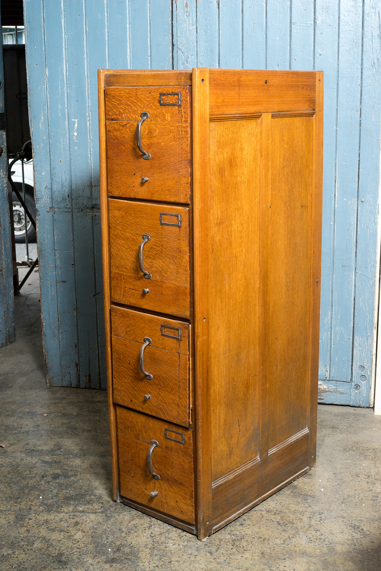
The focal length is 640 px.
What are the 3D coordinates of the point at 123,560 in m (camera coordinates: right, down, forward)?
(-0.26, 1.06, 2.44)

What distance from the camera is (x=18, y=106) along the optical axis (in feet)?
17.5

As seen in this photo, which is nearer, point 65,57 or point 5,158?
point 65,57

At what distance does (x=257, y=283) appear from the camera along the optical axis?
2602mm

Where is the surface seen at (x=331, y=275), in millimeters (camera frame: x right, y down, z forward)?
(787, -55, 3557)

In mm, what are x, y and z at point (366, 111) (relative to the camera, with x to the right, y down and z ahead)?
(929, -918, 3346)

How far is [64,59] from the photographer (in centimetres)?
363

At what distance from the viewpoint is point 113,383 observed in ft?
8.86

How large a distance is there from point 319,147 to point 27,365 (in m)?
2.66

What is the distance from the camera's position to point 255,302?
2.61 meters

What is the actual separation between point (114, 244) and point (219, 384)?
691mm

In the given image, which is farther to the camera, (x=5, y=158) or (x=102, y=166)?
(x=5, y=158)

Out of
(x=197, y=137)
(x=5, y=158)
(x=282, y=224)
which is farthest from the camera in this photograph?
(x=5, y=158)

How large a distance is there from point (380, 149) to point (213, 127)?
146cm

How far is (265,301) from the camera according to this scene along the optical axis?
8.72 feet

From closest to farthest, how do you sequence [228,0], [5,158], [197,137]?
[197,137] < [228,0] < [5,158]

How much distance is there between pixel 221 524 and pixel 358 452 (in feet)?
3.05

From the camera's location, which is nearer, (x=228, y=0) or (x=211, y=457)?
(x=211, y=457)

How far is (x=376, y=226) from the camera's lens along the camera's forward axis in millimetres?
3451

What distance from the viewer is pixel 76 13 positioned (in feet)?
11.6

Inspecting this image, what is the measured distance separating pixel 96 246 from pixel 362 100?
1.72m

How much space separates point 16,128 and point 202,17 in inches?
103

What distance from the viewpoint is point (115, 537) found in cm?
258
